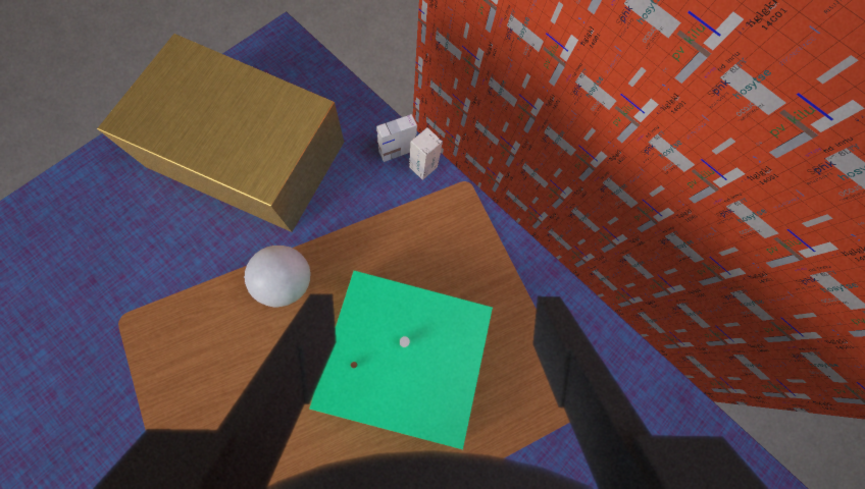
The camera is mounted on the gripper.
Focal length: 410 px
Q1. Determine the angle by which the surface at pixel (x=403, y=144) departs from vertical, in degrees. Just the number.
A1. 0

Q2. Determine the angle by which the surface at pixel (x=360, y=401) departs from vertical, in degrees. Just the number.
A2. 90

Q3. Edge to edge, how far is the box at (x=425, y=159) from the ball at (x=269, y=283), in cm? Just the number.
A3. 17.5

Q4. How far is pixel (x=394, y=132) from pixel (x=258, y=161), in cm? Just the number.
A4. 15.2

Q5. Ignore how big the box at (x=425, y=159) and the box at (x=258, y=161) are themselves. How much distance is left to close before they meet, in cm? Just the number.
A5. 9.2

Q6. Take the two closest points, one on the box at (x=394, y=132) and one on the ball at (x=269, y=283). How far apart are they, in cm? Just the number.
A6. 15.9

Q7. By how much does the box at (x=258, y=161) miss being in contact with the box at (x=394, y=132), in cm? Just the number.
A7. 4.7

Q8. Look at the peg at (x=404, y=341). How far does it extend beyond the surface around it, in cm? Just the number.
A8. 1.3

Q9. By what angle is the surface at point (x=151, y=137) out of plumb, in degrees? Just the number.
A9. 90

